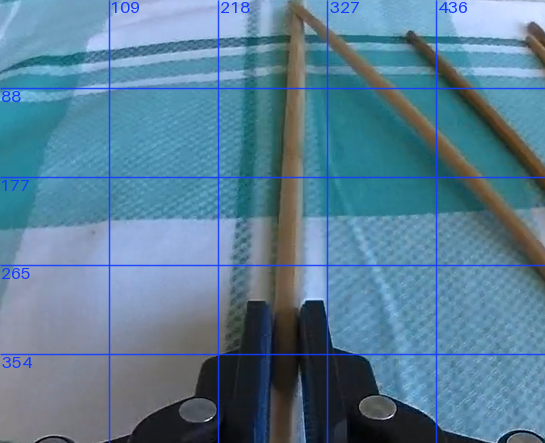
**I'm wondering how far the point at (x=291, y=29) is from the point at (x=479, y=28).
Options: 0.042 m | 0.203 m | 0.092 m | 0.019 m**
0.092 m

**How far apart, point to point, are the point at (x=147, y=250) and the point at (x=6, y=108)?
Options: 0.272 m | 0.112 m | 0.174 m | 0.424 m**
0.112 m

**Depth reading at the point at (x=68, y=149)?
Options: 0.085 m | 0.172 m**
0.172 m

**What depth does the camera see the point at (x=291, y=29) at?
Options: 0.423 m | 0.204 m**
0.204 m

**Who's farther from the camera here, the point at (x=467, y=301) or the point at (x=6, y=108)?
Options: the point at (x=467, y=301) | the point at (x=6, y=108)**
the point at (x=6, y=108)

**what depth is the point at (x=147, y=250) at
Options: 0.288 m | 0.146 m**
0.146 m

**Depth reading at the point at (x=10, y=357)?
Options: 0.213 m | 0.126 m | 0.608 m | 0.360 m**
0.126 m

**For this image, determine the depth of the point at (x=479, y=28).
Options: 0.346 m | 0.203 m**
0.203 m

